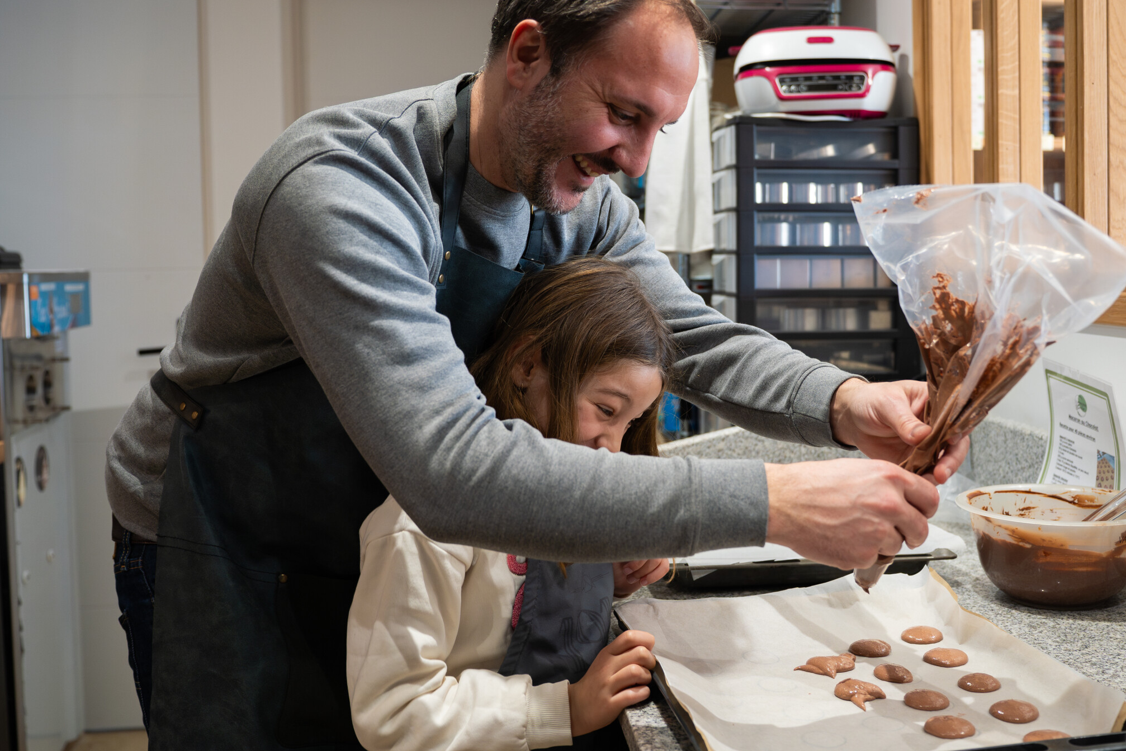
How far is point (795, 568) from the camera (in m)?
1.24
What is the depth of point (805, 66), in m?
2.15
